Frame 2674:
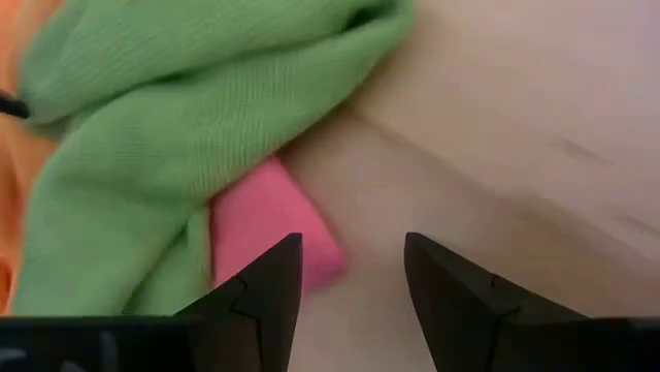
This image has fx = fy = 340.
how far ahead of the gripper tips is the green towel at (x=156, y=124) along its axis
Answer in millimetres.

21 mm

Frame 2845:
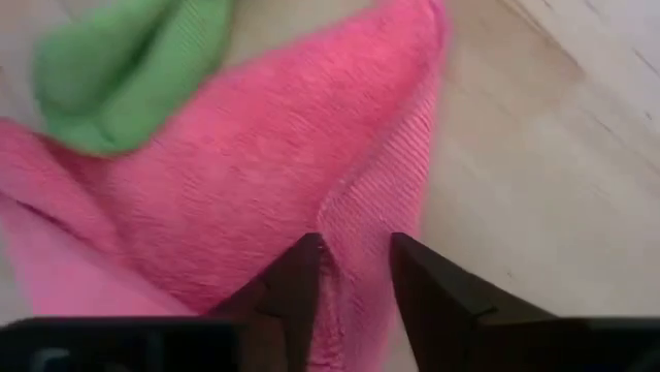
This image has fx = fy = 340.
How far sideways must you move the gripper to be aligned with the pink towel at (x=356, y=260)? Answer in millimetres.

1 mm left

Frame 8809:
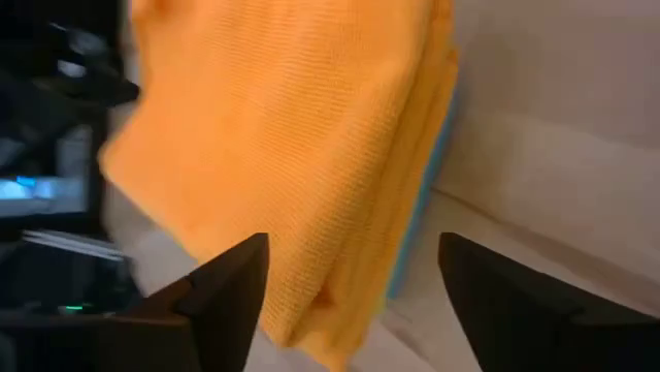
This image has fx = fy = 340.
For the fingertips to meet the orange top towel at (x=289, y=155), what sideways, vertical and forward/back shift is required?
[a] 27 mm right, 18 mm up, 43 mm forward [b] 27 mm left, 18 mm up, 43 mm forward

b

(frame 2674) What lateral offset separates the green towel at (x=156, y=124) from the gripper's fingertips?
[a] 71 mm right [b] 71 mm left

b

